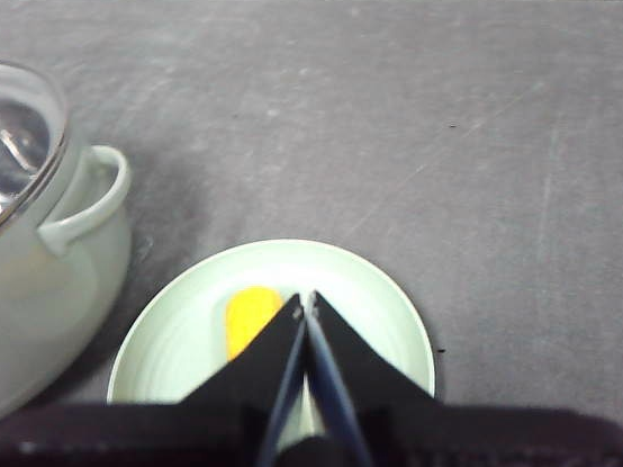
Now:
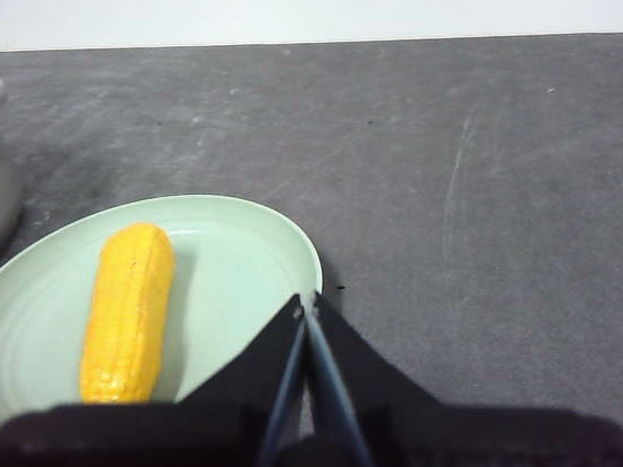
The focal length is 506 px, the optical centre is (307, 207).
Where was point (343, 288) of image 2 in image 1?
[443, 352]
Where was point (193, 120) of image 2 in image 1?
[269, 114]
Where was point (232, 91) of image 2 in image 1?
[302, 72]
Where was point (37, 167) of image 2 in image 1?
hidden
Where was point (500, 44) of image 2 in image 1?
[588, 12]
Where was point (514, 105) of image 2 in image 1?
[605, 110]
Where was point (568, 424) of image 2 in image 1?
on the gripper
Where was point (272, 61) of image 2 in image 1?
[339, 26]
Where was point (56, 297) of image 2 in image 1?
[183, 346]
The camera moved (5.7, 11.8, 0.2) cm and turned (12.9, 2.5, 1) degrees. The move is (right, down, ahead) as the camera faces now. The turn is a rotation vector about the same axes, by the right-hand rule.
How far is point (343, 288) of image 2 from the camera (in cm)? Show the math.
Same point in image 1: (443, 352)
Lens distortion: small
Without the rotation = (443, 352) rotated by (-12.9, -2.5, -1) degrees = (435, 481)
Shift in y = 481 - 288 = 193 px
Pixels from centre = 481 - 207 = 274 px
Depth = (focal length * move down - pixels from centre * move ahead) / shift = (506 * 11.8 - 274 * 0.2) / 193 = (5970.8 - 54.8) / 193 = 5916 / 193 = 30.7 cm
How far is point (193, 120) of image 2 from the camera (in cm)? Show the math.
Same point in image 1: (269, 114)
Lens distortion: small
Without the rotation = (269, 114) rotated by (-12.9, -2.5, -1) degrees = (247, 230)
Shift in y = 230 - 120 = 110 px
Pixels from centre = 230 - 207 = 23 px
Depth = (focal length * move down - pixels from centre * move ahead) / shift = (506 * 11.8 - 23 * 0.2) / 110 = (5970.8 - 4.6) / 110 = 5966.2 / 110 = 54.2 cm
